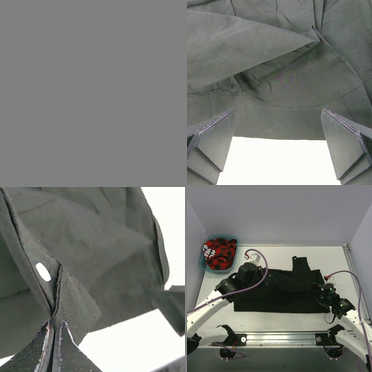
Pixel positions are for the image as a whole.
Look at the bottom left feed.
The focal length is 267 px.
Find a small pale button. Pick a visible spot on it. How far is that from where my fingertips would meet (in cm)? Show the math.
Where the fingertips would meet: pixel (58, 326), depth ~ 14.9 cm
Small pale button: pixel (43, 271), depth ~ 15.7 cm
Ahead = object depth - fingertip depth = 15.7 - 14.9 = 0.8 cm
Right of the fingertips ~ -0.9 cm
Down from the fingertips ~ -3.1 cm
Straight-line distance = sqrt(ahead**2 + right**2 + down**2) = sqrt(0.8**2 + (-0.9)**2 + (-3.1)**2) = 3.3 cm
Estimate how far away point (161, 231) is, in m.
0.571
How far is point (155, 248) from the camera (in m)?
0.543
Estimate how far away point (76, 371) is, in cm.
7.8
